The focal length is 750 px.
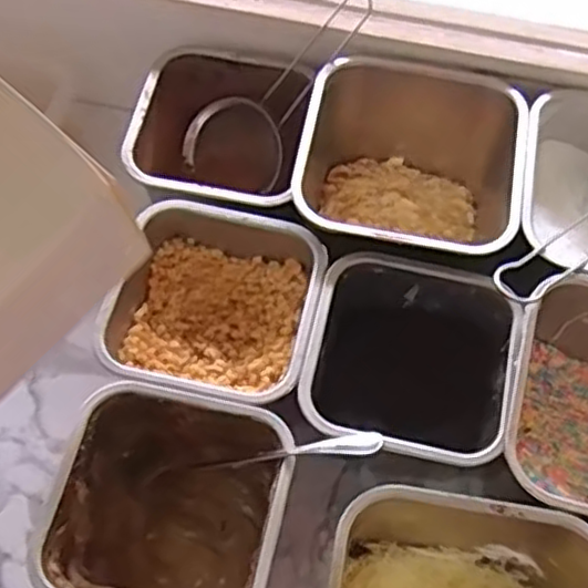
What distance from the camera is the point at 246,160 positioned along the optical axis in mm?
590

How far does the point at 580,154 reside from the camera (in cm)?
51.6

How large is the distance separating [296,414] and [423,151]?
25.2cm

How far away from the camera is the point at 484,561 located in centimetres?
43.6

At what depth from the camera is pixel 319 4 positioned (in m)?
0.505

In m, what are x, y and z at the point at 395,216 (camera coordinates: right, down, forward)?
(0.074, -0.056, 0.547)

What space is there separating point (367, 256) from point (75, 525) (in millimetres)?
224

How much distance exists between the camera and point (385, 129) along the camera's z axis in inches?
21.55

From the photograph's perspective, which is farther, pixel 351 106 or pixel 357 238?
pixel 351 106

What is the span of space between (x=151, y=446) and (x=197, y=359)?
0.196ft

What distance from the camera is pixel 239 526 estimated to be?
44.4 cm

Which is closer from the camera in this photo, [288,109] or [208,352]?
[208,352]

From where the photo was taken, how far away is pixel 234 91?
0.559 metres

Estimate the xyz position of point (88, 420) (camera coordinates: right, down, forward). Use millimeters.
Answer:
(-110, 67, 402)

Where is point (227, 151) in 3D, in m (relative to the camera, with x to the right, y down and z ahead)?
(-0.050, -0.107, 0.579)

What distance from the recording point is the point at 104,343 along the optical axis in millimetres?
420

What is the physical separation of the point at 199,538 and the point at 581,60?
38.6 cm

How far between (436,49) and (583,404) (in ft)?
0.825

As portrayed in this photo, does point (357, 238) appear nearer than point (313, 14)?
Yes

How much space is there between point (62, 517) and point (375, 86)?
13.18 inches

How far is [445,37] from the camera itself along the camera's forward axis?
1.641ft
